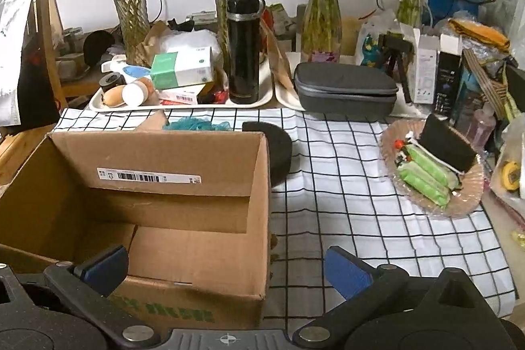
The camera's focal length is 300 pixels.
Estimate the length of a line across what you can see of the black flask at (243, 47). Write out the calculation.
True span ≈ 6.0 cm
Edges: (229, 47), (260, 47)
Span in the image = 260 - 229 = 31 px
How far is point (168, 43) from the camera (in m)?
0.720
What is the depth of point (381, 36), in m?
0.579
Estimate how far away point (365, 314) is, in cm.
6.3
